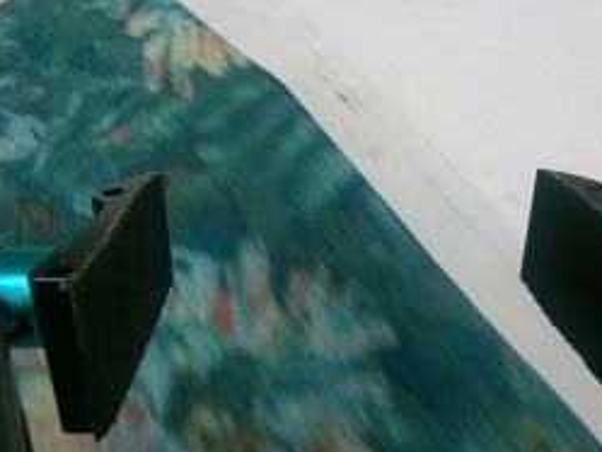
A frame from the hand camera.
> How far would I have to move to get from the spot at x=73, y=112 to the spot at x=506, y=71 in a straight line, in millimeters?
About 189 mm
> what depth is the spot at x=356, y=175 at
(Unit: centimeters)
About 19.4 cm
